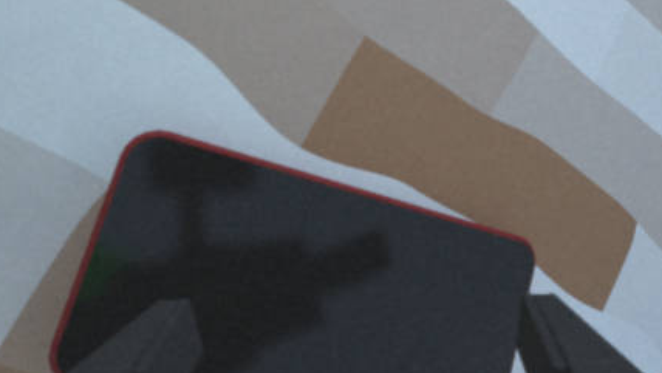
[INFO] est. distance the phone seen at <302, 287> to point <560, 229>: 110 millimetres
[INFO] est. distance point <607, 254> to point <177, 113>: 178 millimetres
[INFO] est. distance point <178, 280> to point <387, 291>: 63 millimetres
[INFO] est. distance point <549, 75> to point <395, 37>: 70 millimetres
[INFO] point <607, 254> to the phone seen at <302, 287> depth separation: 42 millimetres
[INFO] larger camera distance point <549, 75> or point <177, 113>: point <549, 75>
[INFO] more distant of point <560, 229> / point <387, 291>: point <560, 229>
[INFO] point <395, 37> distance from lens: 145 millimetres
